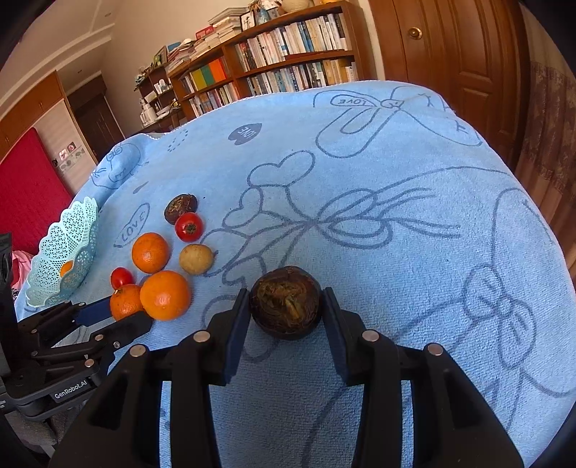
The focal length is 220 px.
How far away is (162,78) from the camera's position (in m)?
1.73

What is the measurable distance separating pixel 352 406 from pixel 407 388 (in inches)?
1.21

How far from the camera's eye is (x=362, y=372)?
0.06 m

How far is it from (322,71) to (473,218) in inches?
45.50

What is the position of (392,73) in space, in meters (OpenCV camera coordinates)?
(0.561, -0.864, 0.835)

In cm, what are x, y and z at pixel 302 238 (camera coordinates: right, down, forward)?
(1.2, 0.1, 16.7)

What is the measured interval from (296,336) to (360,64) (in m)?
1.11

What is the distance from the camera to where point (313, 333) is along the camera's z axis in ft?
0.39

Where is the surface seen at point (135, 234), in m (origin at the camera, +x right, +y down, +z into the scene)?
(-0.201, -0.004, 0.247)

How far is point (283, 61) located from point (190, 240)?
1222mm

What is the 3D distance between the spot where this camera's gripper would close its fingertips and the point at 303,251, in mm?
41

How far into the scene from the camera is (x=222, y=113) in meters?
0.43

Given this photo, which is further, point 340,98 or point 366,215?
point 340,98

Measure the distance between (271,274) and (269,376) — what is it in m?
0.06

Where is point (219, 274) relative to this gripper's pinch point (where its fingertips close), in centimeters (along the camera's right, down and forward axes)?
(-5.3, -0.7, 3.7)

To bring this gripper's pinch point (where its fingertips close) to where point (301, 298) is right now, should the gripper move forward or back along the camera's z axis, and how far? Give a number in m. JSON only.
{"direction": "back", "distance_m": 0.022}

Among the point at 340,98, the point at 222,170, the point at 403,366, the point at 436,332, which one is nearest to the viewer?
the point at 403,366

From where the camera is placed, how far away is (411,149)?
0.20 m

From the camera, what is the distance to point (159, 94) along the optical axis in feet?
5.83

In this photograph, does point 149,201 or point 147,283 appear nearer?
point 147,283

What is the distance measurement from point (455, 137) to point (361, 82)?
0.25 meters

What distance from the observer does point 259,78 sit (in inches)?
44.80

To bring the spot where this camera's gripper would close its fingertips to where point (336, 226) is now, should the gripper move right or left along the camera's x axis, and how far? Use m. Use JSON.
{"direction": "right", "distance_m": 0.037}

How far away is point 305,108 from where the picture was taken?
360mm

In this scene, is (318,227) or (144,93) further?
(144,93)

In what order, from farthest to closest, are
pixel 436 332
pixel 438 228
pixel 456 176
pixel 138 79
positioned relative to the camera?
pixel 138 79
pixel 456 176
pixel 438 228
pixel 436 332

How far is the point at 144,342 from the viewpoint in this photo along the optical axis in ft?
0.45
